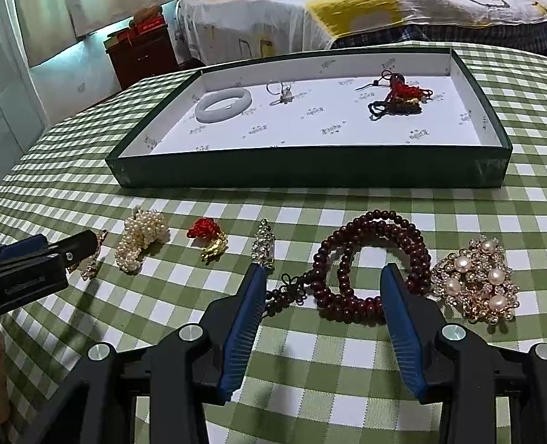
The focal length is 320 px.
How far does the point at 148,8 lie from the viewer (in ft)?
5.779

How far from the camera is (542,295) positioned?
0.399 feet

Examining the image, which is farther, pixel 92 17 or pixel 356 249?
pixel 92 17

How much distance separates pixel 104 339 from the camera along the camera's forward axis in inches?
6.86

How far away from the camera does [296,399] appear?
5.10 inches

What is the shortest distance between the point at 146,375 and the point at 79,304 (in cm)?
16.9

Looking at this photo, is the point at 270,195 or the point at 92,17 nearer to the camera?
the point at 270,195

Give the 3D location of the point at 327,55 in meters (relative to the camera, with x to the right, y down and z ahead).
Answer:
(0.060, -0.197, 0.339)

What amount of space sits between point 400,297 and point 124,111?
1.701 ft

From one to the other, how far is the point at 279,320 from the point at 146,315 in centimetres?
8.4

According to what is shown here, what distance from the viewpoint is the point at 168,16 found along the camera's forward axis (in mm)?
1962

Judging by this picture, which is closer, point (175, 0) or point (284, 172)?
point (284, 172)

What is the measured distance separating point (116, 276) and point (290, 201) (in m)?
0.139

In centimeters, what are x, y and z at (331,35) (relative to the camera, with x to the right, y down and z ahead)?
(9.9, -34.6, 51.4)

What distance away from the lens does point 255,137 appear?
292 mm

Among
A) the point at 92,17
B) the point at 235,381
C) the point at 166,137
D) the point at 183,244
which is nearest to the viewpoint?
the point at 235,381

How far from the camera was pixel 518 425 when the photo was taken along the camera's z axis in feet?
0.160

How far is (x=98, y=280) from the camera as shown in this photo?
0.211m

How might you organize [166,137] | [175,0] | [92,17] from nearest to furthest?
[166,137] → [92,17] → [175,0]

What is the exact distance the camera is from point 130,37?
1.747m

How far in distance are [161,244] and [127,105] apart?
0.378 meters

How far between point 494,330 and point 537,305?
0.101ft

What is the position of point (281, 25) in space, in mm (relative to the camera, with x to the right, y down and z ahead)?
(5, -426, 604)
